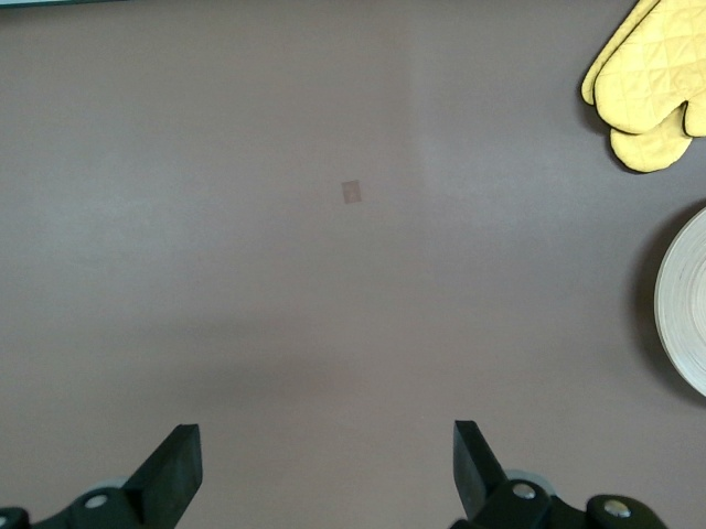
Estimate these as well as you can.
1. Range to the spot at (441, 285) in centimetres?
About 58.7 centimetres
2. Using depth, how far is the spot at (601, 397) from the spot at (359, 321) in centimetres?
About 35.2 centimetres
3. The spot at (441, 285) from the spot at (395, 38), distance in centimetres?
About 34.0 centimetres
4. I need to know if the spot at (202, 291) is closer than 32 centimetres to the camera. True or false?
False
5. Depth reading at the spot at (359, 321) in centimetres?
About 59.4 centimetres
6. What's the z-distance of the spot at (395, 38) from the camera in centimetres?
About 57.0 centimetres
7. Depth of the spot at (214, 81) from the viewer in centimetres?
About 58.4 centimetres
